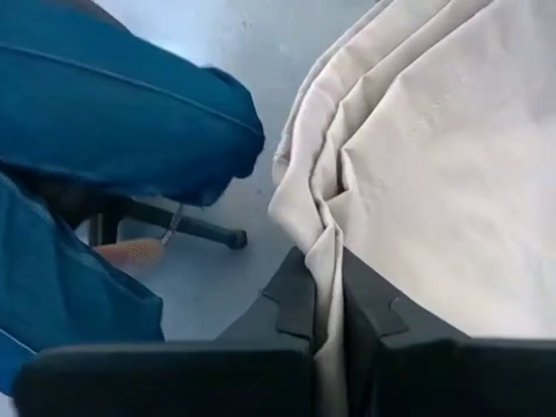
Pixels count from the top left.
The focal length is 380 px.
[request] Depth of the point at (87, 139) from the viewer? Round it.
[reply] 42 cm
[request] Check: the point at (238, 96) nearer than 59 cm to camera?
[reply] yes
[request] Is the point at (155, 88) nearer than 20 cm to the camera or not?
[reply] no
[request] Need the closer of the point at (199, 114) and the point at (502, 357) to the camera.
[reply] the point at (502, 357)
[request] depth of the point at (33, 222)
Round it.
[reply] 43 cm
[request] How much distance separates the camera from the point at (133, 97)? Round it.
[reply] 41 cm
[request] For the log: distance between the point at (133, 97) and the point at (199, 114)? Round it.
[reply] 7 cm
